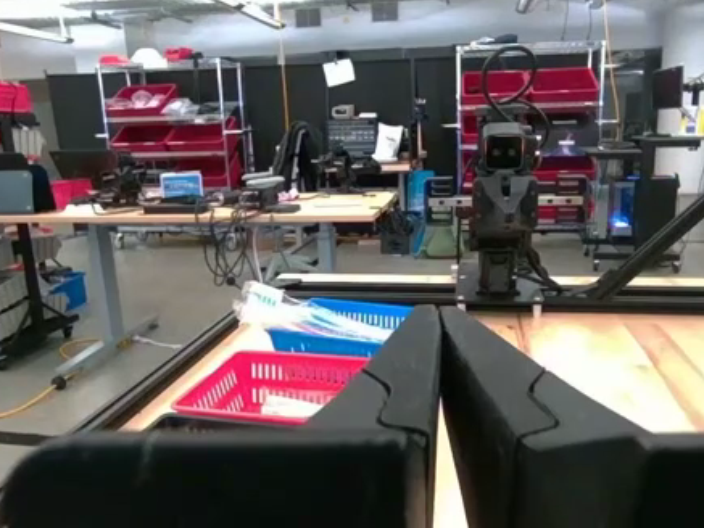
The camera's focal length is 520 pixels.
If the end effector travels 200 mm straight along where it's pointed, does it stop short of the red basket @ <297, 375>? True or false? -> True.
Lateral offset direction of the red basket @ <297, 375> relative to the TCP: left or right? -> Easy: left.
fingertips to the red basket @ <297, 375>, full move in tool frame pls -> Shift 102 mm left, 232 mm down and 326 mm forward.
